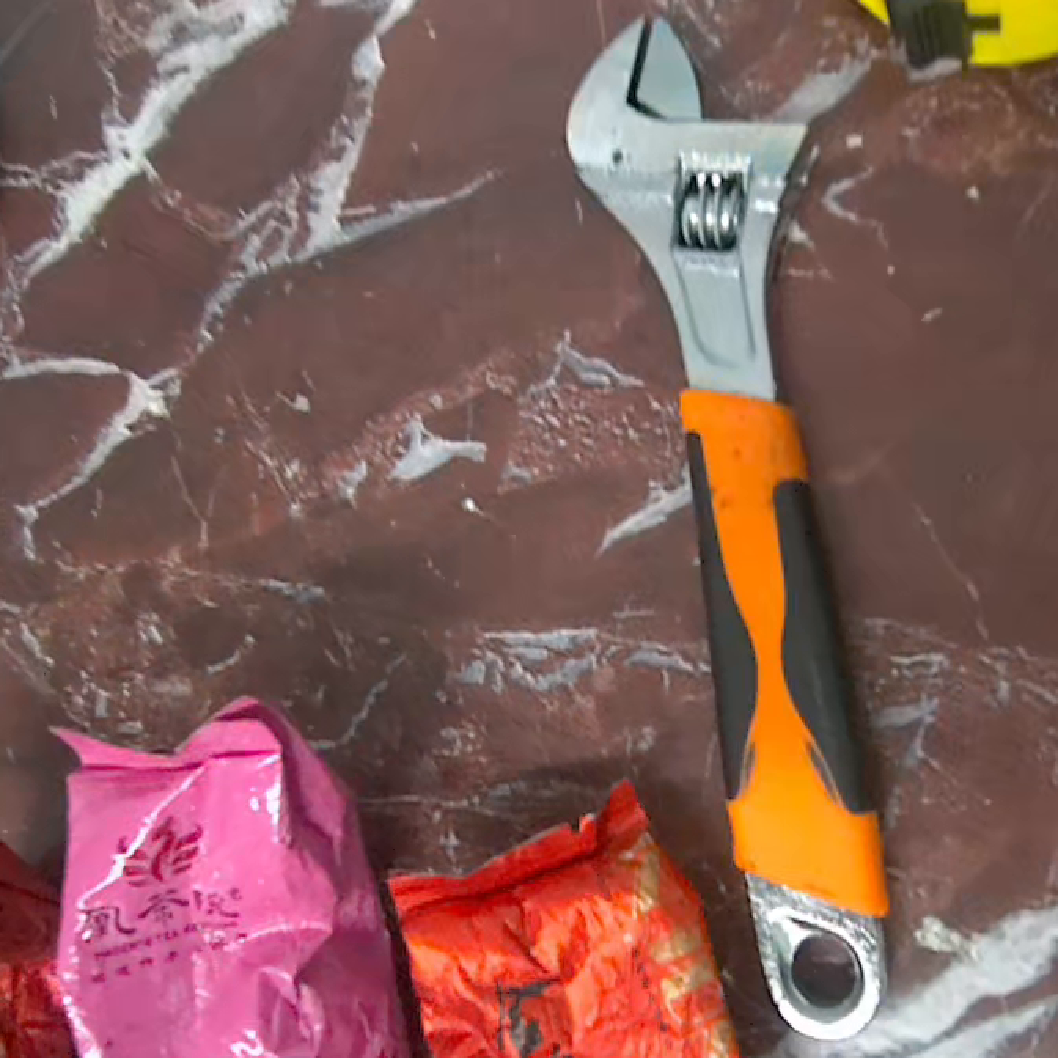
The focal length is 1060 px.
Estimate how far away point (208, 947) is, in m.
0.209
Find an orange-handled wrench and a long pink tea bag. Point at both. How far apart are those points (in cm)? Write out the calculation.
Orange-handled wrench: at (687, 178), depth ≈ 23.4 cm
Long pink tea bag: at (227, 956), depth ≈ 21.0 cm
Difference across the image ≈ 17.7 cm
Depth difference = 23.4 - 21.0 = 2.4 cm
Total distance = √(difference across the image² + depth difference²) = √(17.7² + 2.4²) = 17.9 cm
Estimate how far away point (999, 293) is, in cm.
21.8
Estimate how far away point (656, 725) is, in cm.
23.0
